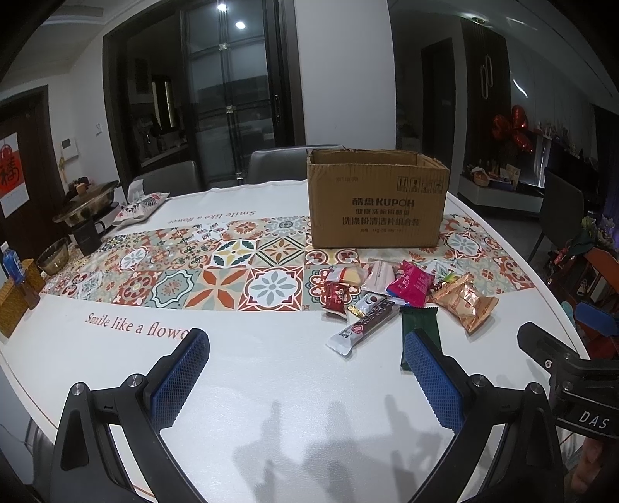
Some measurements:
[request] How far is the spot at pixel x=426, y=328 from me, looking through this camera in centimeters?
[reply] 25.2 cm
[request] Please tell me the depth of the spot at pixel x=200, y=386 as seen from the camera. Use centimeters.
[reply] 21.8 cm
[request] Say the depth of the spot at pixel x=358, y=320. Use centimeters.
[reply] 28.4 cm
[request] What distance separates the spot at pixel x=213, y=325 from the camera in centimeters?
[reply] 29.0 cm
